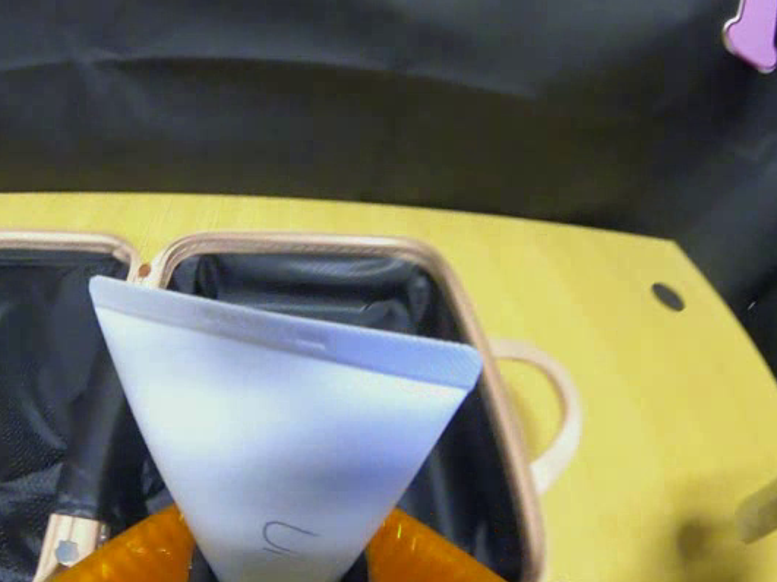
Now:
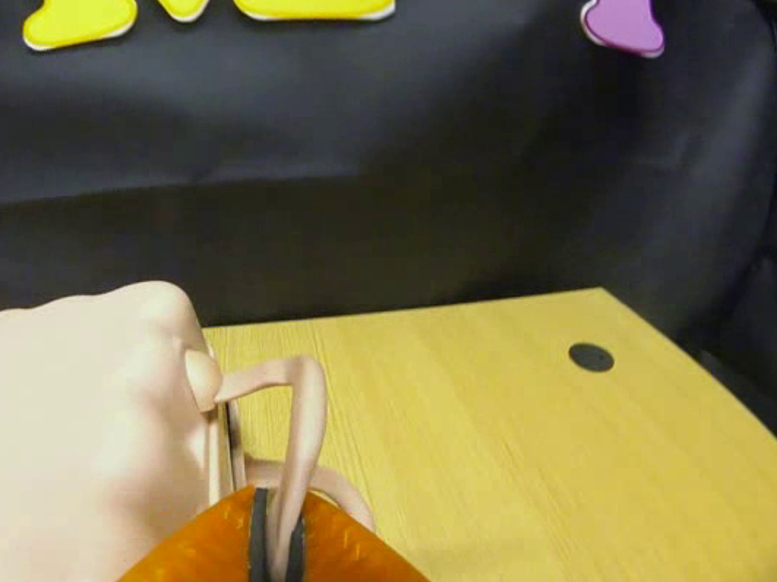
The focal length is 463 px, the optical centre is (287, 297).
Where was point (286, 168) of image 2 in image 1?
[473, 80]
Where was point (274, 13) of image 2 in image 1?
out of view
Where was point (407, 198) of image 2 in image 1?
[559, 129]
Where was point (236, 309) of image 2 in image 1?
[385, 188]
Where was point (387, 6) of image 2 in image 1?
out of view
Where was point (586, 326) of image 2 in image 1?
[664, 271]
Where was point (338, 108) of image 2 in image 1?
[528, 42]
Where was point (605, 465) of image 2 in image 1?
[670, 386]
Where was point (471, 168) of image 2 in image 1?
[612, 118]
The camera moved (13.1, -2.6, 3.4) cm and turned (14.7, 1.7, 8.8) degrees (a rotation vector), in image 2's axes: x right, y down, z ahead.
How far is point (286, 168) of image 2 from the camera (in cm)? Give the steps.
In image 1: (473, 80)
Lens distortion: too large to triangulate
Depth ≈ 37.5 cm
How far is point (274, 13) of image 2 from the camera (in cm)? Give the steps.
In image 1: out of view, so can't triangulate
Depth ≈ 30.9 cm
